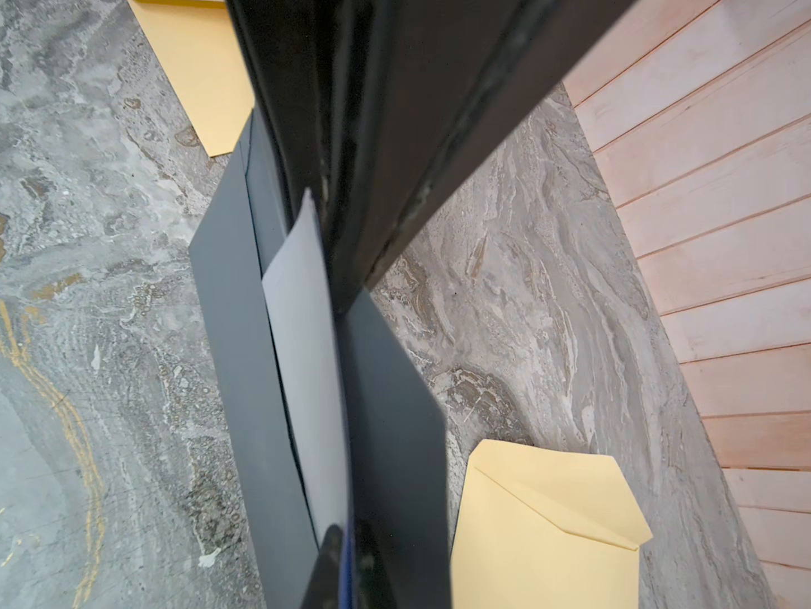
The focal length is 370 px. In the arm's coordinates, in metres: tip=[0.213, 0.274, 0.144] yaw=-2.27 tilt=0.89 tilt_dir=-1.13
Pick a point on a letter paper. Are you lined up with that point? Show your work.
Letter paper: pixel (309, 359)
Where the gripper would land if lowered straight down: (251, 502)
Gap right in the image ≈ -0.016 m (as if seen from straight overhead; perspective puts the point's pixel right of the landing spot)
Gap up in the image ≈ 0.043 m
Image right, in the arm's axes = (cos(yaw), sin(yaw)) = (cos(-2.27), sin(-2.27)) = (-0.644, -0.765)
Image up, in the arm's axes = (-sin(yaw), cos(yaw)) = (0.765, -0.644)
Move = gap right × image right + gap up × image up = -0.016 × (-0.644, -0.765) + 0.043 × (0.765, -0.644) = (0.043, -0.015) m
Target = tip + move = (0.213, 0.274) + (0.043, -0.015) = (0.256, 0.259) m
Length of the move = √(0.043² + (-0.015)²) = 0.046 m
Lined up (within 0.02 m)? 0.046 ≥ 0.02, so no
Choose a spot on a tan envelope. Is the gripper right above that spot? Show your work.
Tan envelope: pixel (546, 558)
Where the gripper would land if lowered straight down: (251, 502)
Gap right in the image ≈ 0.246 m
Gap up in the image ≈ -0.047 m
Image right, in the arm's axes = (cos(yaw), sin(yaw)) = (cos(-2.27), sin(-2.27)) = (-0.644, -0.765)
Image up, in the arm's axes = (-sin(yaw), cos(yaw)) = (0.765, -0.644)
Move = gap right × image right + gap up × image up = 0.246 × (-0.644, -0.765) + (-0.047) × (0.765, -0.644) = (-0.194, -0.158) m
Target = tip + move = (0.213, 0.274) + (-0.194, -0.158) = (0.019, 0.116) m
Length of the move = √((-0.194)² + (-0.158)²) = 0.250 m
Lined up (within 0.02 m)? 0.250 ≥ 0.02, so no
